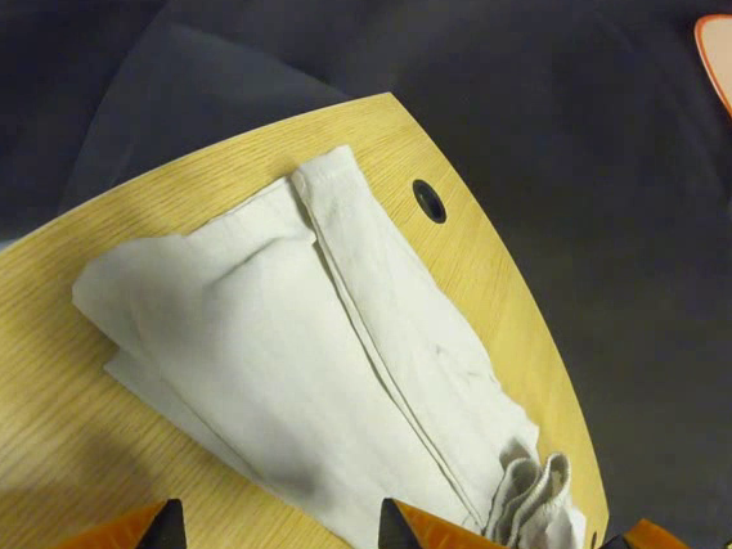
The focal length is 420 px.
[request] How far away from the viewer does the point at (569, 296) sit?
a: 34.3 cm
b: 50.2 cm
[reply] b
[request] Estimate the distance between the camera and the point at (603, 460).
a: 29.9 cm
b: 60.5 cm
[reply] b
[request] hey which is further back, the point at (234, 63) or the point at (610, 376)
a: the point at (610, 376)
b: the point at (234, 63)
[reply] a
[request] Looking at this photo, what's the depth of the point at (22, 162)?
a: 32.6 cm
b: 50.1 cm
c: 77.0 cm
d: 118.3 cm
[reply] a
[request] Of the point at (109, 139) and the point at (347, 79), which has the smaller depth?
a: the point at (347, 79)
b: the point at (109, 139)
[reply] b
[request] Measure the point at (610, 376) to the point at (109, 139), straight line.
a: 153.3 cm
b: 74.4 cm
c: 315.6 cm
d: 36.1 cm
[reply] b
